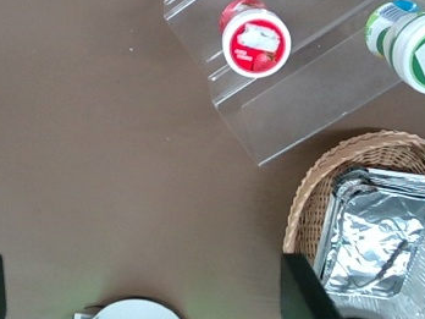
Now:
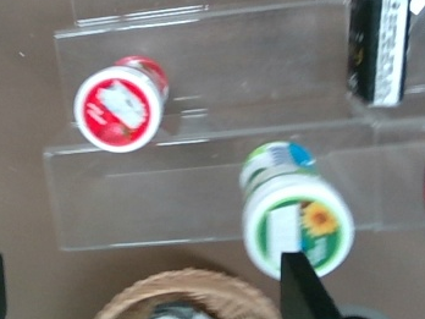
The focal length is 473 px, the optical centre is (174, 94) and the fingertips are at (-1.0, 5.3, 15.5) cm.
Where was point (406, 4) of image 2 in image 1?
out of view
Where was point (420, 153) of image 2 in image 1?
out of view
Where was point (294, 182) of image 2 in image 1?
[422, 23]
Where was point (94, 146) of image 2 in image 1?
[251, 78]
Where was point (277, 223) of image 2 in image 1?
[424, 57]
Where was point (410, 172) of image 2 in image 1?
out of view
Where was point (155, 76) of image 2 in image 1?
[261, 7]
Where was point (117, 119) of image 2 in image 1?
[260, 50]
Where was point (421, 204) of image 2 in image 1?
out of view
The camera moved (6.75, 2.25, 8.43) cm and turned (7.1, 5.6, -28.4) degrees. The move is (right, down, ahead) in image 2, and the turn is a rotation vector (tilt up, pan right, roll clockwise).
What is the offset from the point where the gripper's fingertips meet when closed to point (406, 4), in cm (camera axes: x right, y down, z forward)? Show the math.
Match in image 1: out of view, so can't triangulate
Depth by eye ≈ 30.1 cm
Right of the camera ≈ 14.9 cm
Down from the camera ≈ -5.8 cm
From the fingertips = (right, down, depth) - fingertips = (14.9, -5.8, 30.1) - (-1.0, 5.3, 15.5) = (15.9, -11.1, 14.6) cm
Between the fingers? no
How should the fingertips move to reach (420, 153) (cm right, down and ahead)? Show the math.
Match in image 1: out of view, so can't triangulate
Depth by eye ≈ 31.4 cm
Right of the camera ≈ 16.5 cm
Down from the camera ≈ 3.9 cm
From the fingertips = (right, down, depth) - fingertips = (16.5, 3.9, 31.4) - (-1.0, 5.3, 15.5) = (17.5, -1.4, 15.9) cm
Between the fingers? no
